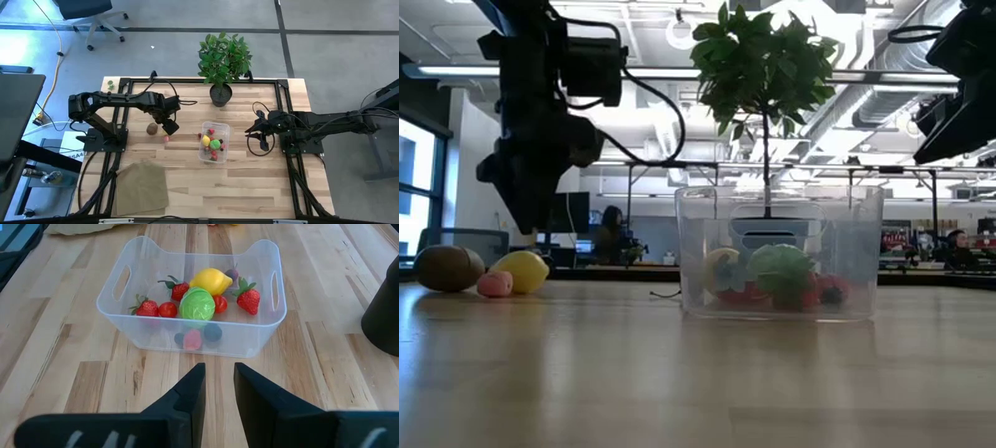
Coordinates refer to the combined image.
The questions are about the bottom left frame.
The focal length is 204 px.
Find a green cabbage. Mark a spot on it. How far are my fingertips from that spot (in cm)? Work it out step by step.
Where the fingertips would meet: at (222, 371), depth ≈ 10.9 cm
Green cabbage: at (196, 305), depth ≈ 25.2 cm
Forward = object depth - fingertip depth = 25.2 - 10.9 = 14.3 cm
Right of the fingertips ≈ -1.8 cm
Down from the fingertips ≈ -5.8 cm
Distance = sqrt(forward^2 + right^2 + down^2) = sqrt(14.3^2 + (-1.8)^2 + (-5.8)^2) = 15.5 cm
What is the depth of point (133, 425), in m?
0.036
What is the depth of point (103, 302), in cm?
22.7
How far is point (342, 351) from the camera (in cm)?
26.1
